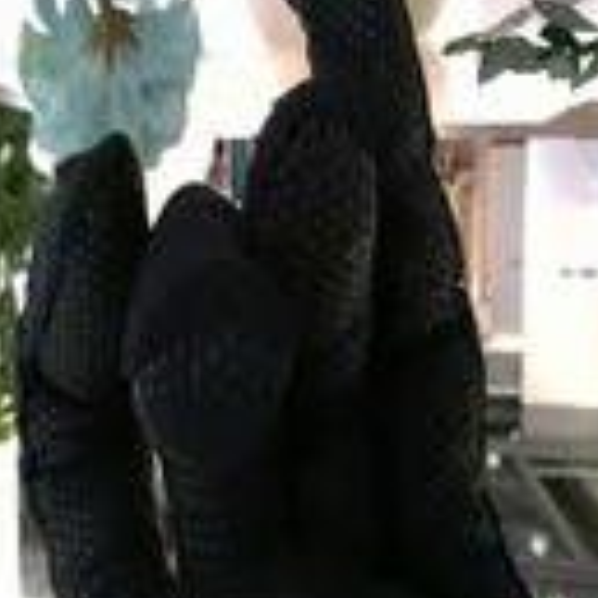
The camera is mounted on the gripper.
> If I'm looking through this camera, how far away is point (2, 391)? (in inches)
I'd estimate 107.4 in.
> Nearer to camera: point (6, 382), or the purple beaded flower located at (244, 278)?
I'd need a view that shows the purple beaded flower, and this one doesn't.
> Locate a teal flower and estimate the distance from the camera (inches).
(108, 62), 5.0 in
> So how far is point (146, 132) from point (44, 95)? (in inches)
Close to 1.0 in.
